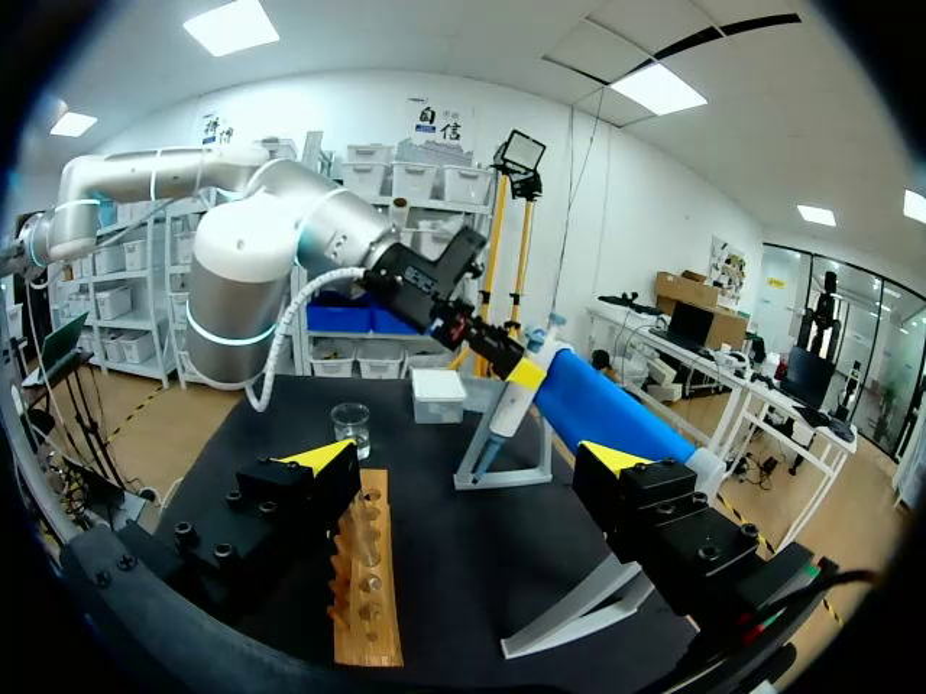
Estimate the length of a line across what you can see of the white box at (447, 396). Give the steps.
True size ≈ 10.2 cm
Edges: (414, 396), (465, 396)
Size in the image = 465 − 414 = 51 px
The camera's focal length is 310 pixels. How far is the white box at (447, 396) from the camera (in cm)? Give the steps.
Distance from the camera = focal length × true size ÷ size in the image = 310 × 10.2 ÷ 51 = 62.0 cm
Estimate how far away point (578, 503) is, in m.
0.417
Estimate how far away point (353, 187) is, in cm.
165.3
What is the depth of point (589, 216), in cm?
250.6
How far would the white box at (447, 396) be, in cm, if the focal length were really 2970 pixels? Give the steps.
Distance from the camera = focal length × true size ÷ size in the image = 2970 × 10.2 ÷ 51 = 594.0 cm
